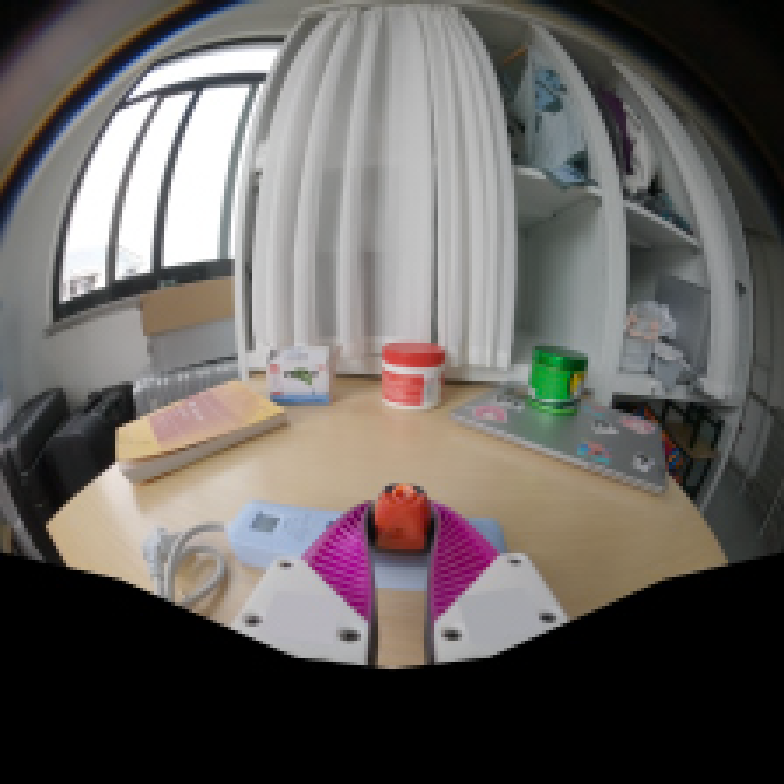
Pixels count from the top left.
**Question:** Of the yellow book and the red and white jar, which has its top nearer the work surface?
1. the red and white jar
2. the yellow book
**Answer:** 2

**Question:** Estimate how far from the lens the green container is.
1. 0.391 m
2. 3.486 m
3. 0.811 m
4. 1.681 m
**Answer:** 1

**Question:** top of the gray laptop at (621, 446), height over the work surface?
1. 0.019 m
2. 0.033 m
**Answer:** 1

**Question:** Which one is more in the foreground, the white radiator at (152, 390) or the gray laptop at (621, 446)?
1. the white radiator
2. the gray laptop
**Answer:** 2

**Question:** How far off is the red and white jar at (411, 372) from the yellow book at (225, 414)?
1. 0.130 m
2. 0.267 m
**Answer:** 2

